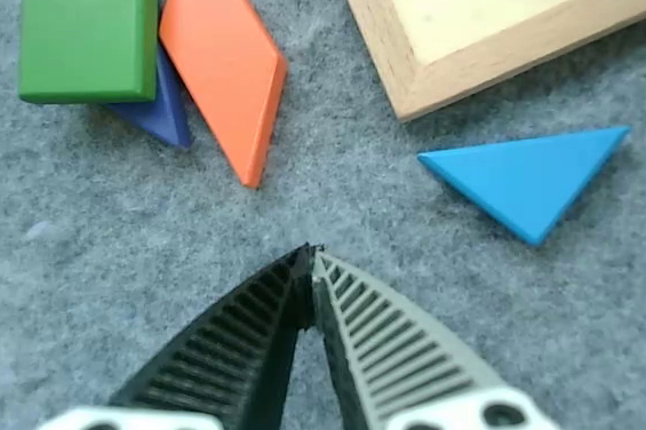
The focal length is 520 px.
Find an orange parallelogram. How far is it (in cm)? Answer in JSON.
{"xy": [221, 48], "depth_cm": 12.9}
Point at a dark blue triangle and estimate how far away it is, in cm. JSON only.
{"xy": [164, 111], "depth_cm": 13.2}
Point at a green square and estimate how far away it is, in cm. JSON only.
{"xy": [87, 31], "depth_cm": 12.8}
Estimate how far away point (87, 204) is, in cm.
14.3
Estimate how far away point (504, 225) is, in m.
0.121
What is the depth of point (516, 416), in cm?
7.2
